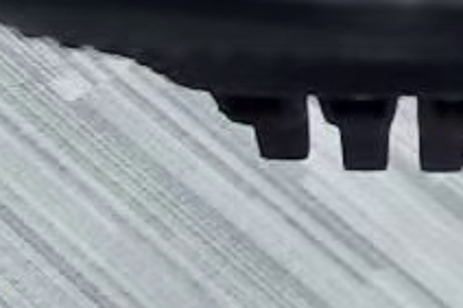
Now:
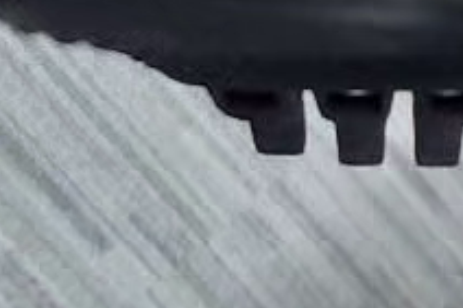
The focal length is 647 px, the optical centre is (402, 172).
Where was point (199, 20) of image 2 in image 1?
on the gripper
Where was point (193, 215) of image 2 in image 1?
out of view
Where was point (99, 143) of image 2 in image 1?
out of view
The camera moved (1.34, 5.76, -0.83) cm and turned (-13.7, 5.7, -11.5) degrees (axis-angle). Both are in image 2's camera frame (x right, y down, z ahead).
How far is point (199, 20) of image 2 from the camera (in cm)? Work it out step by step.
Match in image 1: it moves with the camera, so can't triangulate
Depth ≈ 5.9 cm
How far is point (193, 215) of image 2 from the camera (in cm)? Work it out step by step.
Match in image 1: out of view, so can't triangulate
Depth ≈ 64.5 cm
